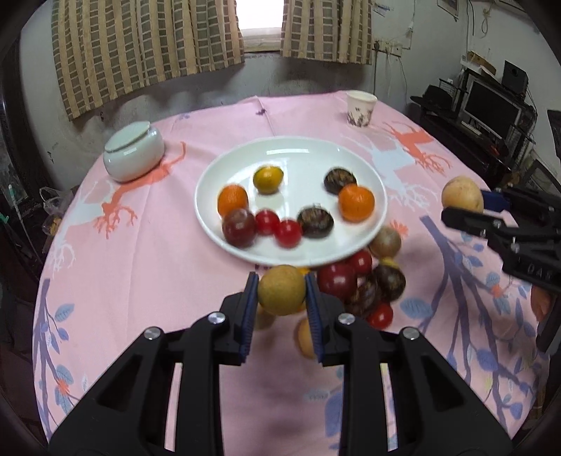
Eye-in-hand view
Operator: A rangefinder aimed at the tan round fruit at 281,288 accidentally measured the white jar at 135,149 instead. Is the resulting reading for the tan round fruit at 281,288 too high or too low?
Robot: too high
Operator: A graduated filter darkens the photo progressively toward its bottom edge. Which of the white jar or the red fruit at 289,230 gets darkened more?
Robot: the red fruit
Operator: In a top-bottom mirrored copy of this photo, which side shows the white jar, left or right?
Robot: left
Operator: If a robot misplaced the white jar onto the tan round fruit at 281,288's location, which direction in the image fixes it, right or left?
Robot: left
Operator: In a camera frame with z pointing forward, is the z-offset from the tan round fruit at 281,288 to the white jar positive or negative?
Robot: positive
